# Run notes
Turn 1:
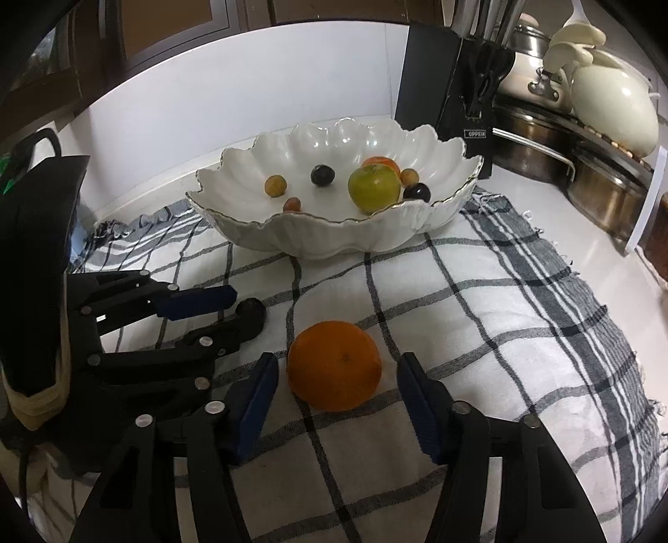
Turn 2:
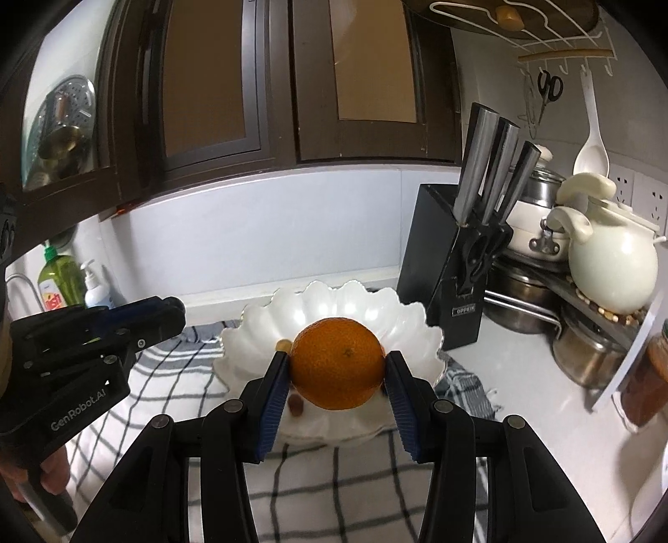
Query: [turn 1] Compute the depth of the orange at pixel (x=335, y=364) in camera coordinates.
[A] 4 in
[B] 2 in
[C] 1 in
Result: [A] 4 in
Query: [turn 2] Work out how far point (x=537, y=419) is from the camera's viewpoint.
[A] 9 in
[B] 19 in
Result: [A] 9 in
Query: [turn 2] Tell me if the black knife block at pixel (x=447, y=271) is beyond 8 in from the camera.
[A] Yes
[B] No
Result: [A] Yes
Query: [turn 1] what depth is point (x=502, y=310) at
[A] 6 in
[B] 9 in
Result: [A] 6 in
